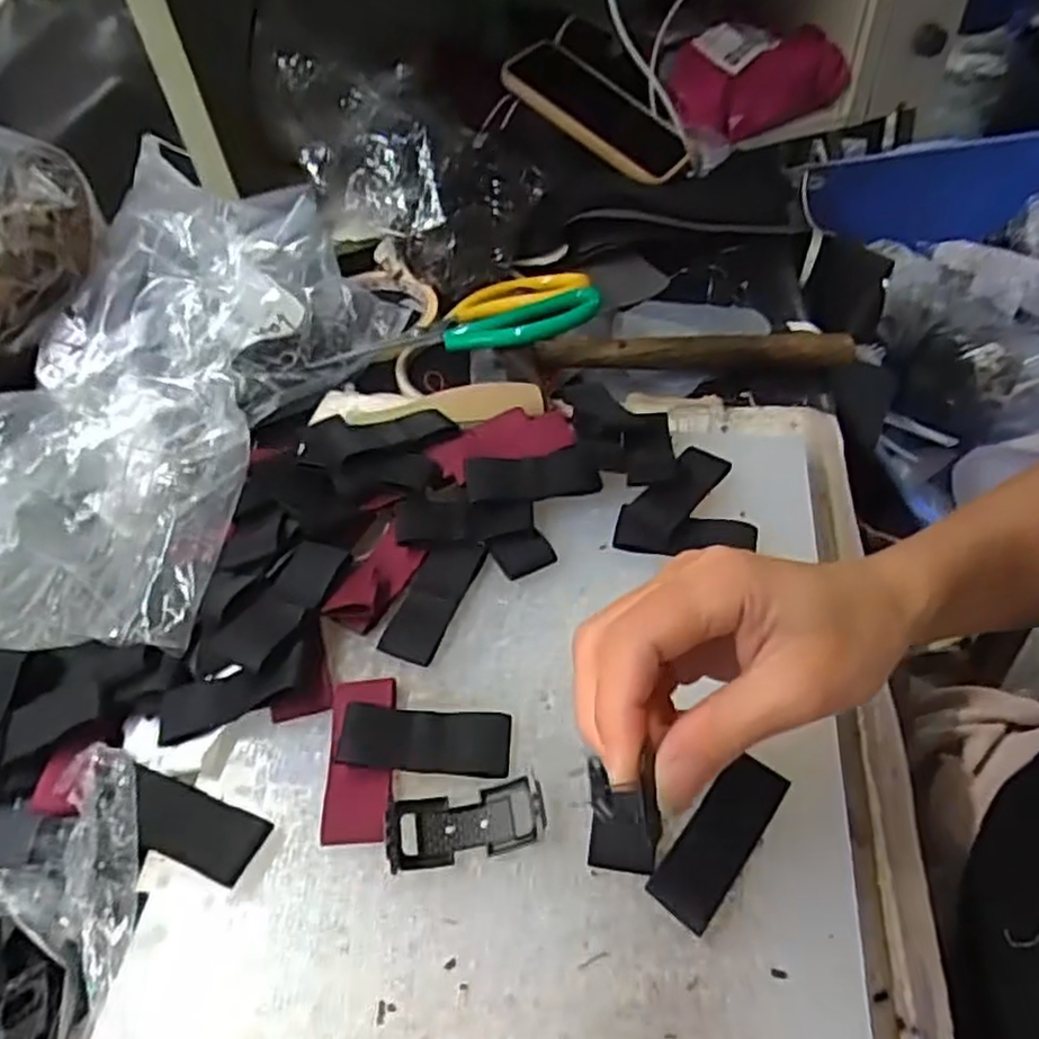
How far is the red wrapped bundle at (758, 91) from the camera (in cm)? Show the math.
Edges: (665, 82), (850, 82)
Real size ≈ 16.6 cm
Apparent size = 850 − 665 = 185 px
Focal length ≈ 790 px
Depth = focal length × real size ÷ apparent size = 790 × 16.6 ÷ 185 = 70.9 cm
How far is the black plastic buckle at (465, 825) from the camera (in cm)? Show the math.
Edges: (384, 841), (545, 809)
Real size ≈ 6.2 cm
Apparent size = √((545 − 384)² + (841 − 809)²) = 164 px
Depth = focal length × real size ÷ apparent size = 790 × 6.2 ÷ 164 = 29.9 cm
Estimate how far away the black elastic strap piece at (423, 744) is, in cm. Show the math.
Edges: (339, 735), (510, 747)
Real size ≈ 7.0 cm
Apparent size = √((510 − 339)² + (747 − 735)²) = 171 px
Depth = focal length × real size ÷ apparent size = 790 × 7.0 ÷ 171 = 32.3 cm
